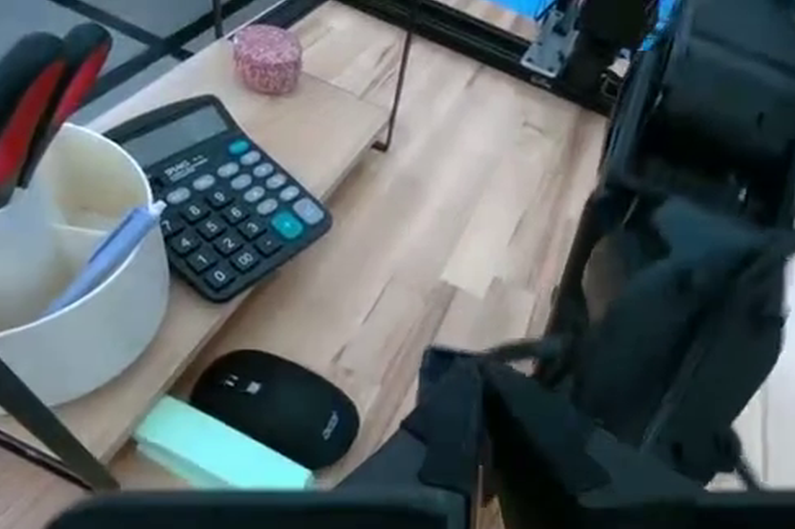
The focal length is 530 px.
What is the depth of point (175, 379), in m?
0.346
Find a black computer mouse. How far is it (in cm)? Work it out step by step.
Location: (275, 408)
Edge pixels: (210, 366), (351, 442)
Size in pixels = √((351 − 210)² + (442 − 366)²) = 160 px
Real size ≈ 11.4 cm
Depth = focal length × real size ÷ size in pixels = 530 × 11.4 ÷ 160 = 37.8 cm
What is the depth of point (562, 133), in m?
0.707
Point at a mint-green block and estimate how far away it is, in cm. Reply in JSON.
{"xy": [219, 451], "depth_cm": 30.9}
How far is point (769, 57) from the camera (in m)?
0.208
